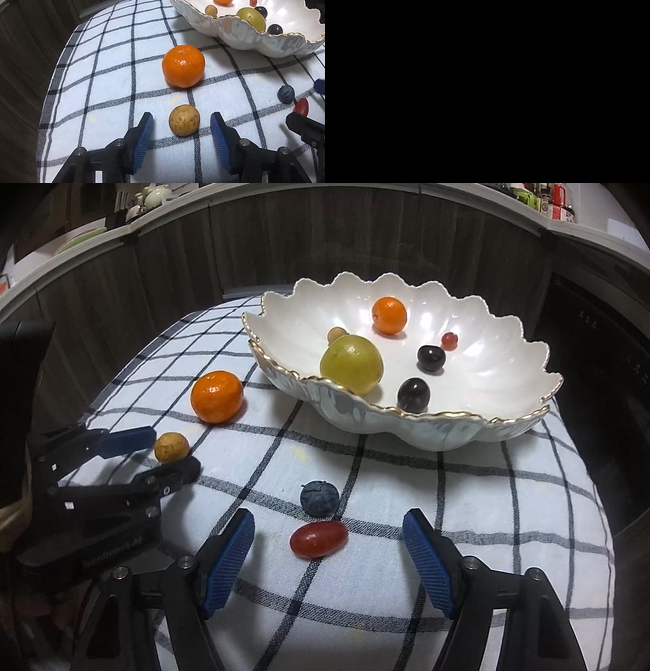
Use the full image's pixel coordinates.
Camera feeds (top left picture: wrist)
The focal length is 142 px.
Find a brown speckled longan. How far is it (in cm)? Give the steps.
Pixel: (184, 120)
Endpoints: (168, 120), (200, 120)
Span in pixels = 200 - 168 = 32 px
Physical span ≈ 2.5 cm
Depth = focal length · physical span / span in pixels = 142 · 2.5 / 32 = 11.1 cm
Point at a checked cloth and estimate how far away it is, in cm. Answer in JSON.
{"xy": [102, 84], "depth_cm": 15.8}
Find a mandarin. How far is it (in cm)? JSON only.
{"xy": [183, 66], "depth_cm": 13.0}
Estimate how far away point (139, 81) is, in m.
0.157
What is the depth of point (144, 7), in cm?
29.0
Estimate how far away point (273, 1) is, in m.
0.242
